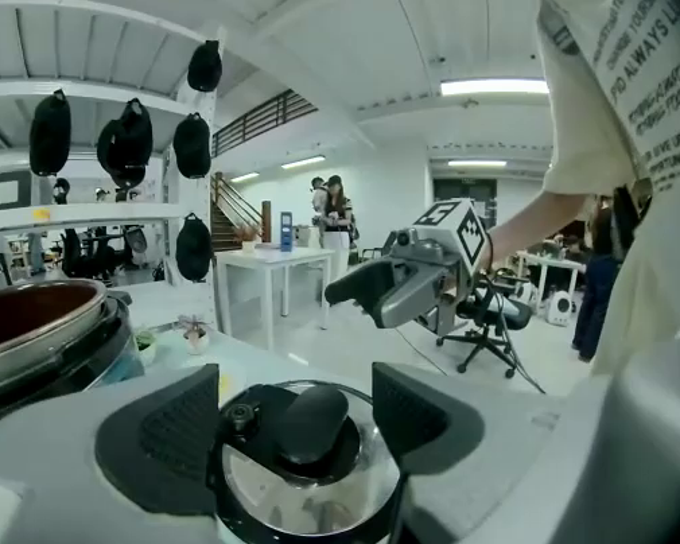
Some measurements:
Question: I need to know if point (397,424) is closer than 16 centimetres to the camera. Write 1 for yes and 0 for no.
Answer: 1

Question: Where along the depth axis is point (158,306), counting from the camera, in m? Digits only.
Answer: 0.667

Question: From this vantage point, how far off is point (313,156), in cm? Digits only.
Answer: 410.8

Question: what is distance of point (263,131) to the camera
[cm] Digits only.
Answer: 358.6

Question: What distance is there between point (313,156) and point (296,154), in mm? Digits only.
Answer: 642

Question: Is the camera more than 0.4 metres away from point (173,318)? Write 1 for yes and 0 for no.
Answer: 1

